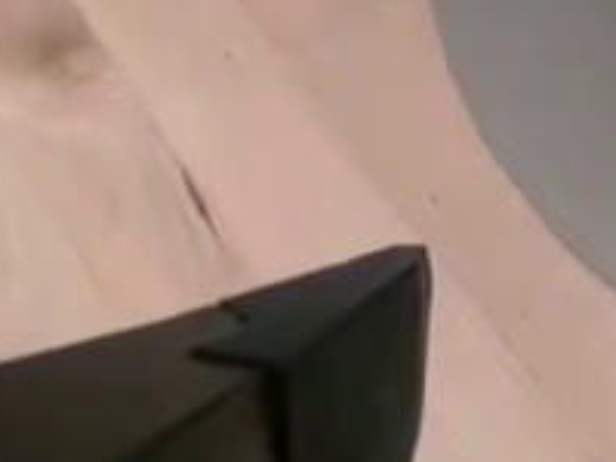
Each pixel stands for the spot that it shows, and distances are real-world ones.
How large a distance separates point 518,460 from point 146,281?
13.7cm

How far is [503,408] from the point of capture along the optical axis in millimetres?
293

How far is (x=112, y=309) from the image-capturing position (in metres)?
0.350

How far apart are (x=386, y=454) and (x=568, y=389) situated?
20.9cm

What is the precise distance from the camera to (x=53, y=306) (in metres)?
0.358

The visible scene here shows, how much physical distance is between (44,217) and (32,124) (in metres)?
0.037

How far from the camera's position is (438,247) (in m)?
0.314

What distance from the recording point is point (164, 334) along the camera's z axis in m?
0.073

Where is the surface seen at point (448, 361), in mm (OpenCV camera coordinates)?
(43, 39, 303)

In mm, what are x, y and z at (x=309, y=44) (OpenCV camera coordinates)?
(1, -66, 352)

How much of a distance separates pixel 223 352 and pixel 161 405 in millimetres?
11

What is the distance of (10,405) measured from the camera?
0.059 m

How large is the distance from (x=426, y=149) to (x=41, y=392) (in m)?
0.272

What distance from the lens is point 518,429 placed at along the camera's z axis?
0.290 meters

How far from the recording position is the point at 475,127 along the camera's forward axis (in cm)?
32.1

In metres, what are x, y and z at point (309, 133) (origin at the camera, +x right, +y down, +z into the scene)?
(0.002, -0.033, 0.342)

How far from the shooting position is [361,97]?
13.35 inches
